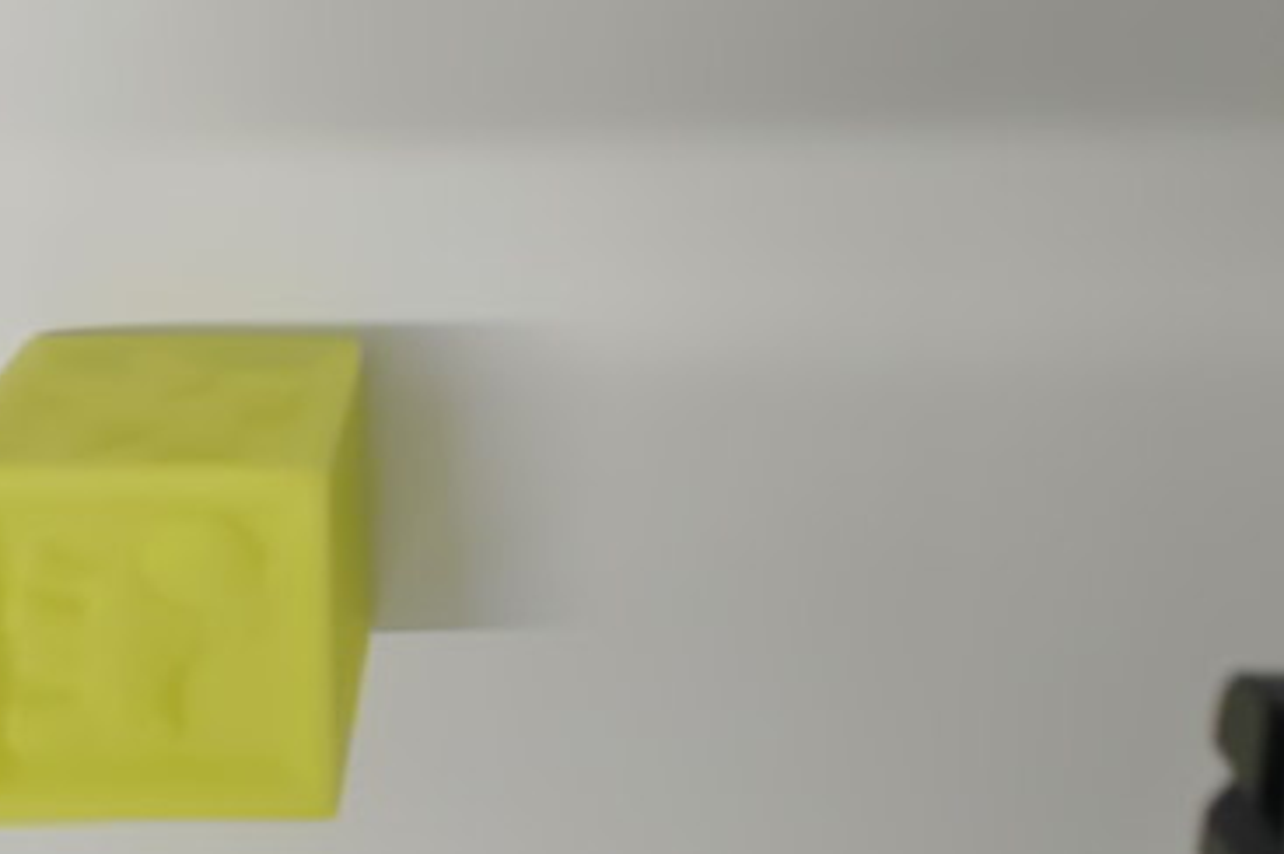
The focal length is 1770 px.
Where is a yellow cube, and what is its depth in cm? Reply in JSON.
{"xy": [148, 495], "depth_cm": 24.3}
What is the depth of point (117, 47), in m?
0.276
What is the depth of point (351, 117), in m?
0.278
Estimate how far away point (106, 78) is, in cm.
27.7
